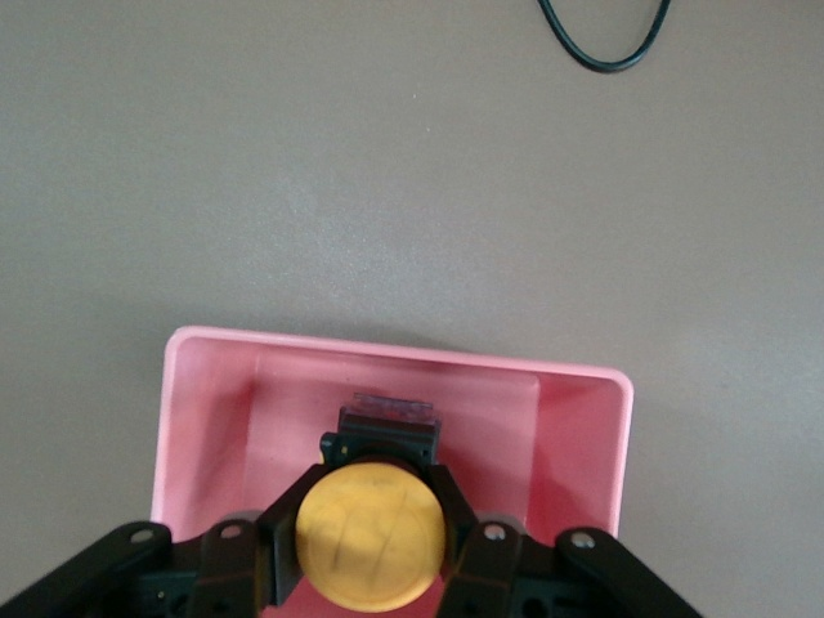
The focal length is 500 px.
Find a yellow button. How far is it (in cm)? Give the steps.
Location: (370, 533)
Edge pixels: (296, 536), (444, 536)
Size in pixels = 444 - 296 = 148 px
Real size ~ 3.7 cm
Depth = focal length * real size / size in pixels = 500 * 3.7 / 148 = 12.5 cm
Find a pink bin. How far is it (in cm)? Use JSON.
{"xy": [536, 431], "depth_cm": 22.0}
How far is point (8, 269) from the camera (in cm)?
21.3
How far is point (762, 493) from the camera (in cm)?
22.8
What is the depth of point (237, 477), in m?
0.206
